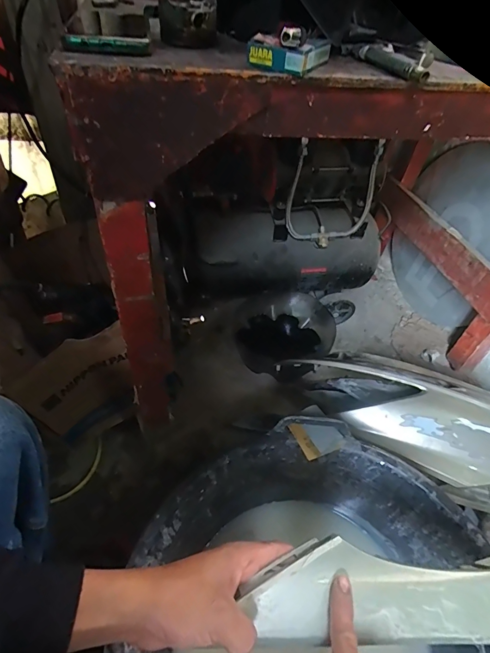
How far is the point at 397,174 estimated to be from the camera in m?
1.04

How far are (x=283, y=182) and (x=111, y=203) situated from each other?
47.8 cm

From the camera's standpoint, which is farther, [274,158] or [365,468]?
[274,158]

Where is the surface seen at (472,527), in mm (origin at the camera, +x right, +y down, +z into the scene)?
(294, 260, 474)

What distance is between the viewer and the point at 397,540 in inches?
22.11

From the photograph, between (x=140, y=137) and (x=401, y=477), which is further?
(x=401, y=477)

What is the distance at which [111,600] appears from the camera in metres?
0.26

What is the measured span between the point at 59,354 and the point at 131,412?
0.747 ft

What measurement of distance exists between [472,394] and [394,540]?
0.30 meters

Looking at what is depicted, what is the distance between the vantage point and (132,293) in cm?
47.3

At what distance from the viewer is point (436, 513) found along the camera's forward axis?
499mm

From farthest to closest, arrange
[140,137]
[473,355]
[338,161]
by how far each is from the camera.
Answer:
[473,355] → [338,161] → [140,137]

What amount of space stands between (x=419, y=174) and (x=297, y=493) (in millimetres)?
908

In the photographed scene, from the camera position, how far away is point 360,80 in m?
0.35

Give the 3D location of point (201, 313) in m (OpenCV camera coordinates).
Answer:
(-0.122, -0.035, 1.023)

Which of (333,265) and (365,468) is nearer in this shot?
(365,468)

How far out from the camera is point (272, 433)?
54.1 centimetres

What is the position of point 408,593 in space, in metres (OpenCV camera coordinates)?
(0.148, 0.242, 0.333)

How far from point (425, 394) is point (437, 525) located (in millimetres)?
222

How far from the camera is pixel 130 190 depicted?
381 mm

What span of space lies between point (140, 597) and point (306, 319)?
0.81 meters

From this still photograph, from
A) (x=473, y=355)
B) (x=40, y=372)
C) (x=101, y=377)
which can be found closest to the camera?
(x=40, y=372)

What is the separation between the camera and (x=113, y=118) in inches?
12.67
